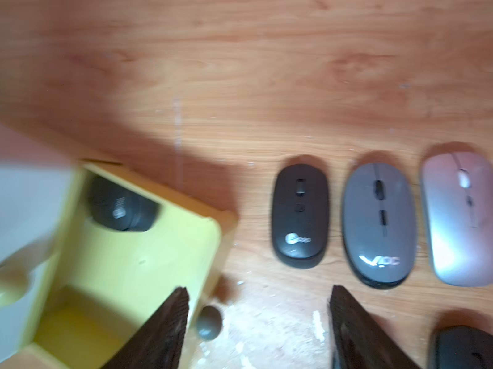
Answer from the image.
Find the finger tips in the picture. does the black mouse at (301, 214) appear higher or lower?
Higher.
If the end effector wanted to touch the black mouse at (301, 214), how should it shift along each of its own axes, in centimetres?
Right 3.6 centimetres / down 2.7 centimetres / forward 10.2 centimetres.
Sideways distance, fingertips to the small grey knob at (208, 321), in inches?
Left 2.1 inches.
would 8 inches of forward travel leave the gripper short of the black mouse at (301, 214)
No.
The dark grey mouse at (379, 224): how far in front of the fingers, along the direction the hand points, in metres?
0.086 metres.
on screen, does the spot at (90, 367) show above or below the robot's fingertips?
Below.
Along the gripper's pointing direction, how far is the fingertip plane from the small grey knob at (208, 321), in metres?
0.067 metres.
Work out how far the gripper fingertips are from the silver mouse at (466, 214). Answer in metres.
0.190 metres.
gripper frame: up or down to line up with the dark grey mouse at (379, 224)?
Down.
